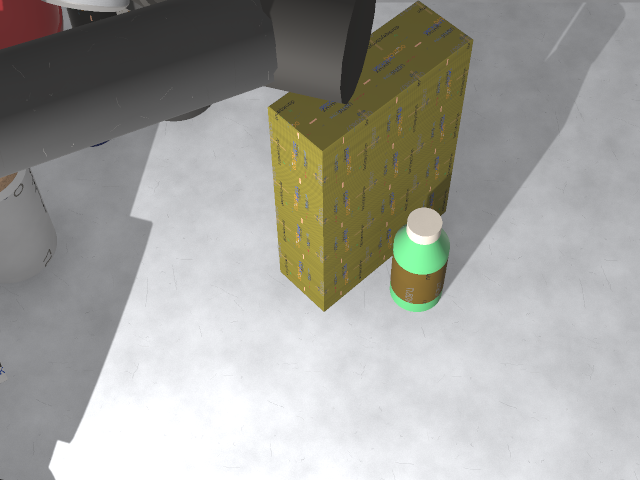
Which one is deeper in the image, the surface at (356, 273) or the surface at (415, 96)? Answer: the surface at (356, 273)
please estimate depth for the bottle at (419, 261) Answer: about 91.4 centimetres
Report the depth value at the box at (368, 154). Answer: about 83.7 centimetres
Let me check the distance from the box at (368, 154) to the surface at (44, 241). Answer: about 33.9 centimetres
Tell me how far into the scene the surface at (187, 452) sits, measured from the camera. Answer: about 90.9 centimetres
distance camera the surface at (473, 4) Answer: about 120.1 centimetres
